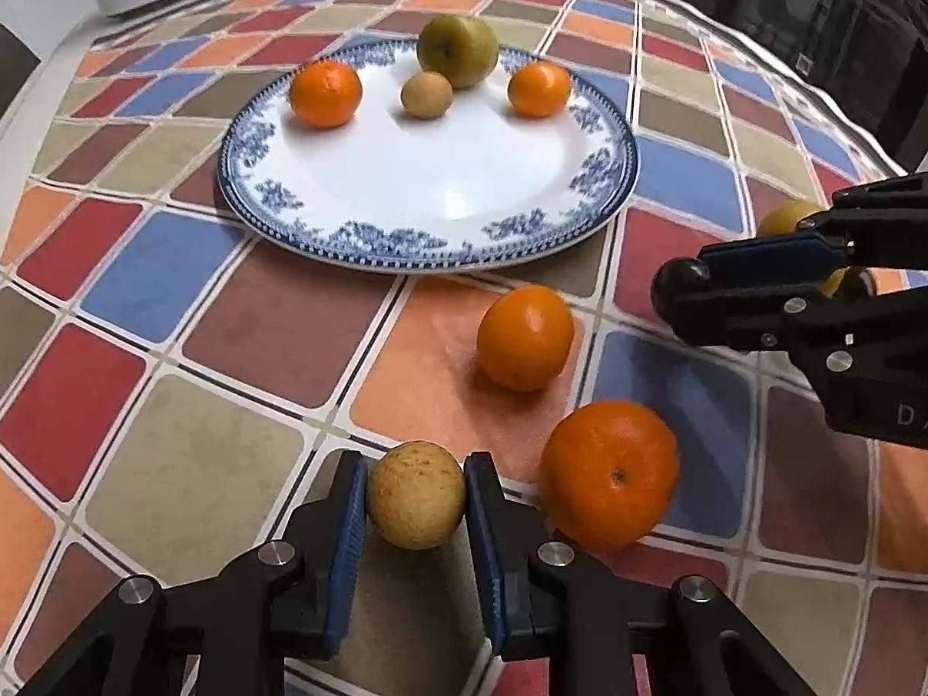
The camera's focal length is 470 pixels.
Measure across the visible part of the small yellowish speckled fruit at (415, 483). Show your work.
Actual span ≈ 2.7 cm
Opposite edges: (414, 441), (419, 551)
Span in pixels = √((419 - 414)² + (551 - 441)²) = 110 px
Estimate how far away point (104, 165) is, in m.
0.249
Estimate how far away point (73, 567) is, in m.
0.124
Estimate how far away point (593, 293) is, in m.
0.178
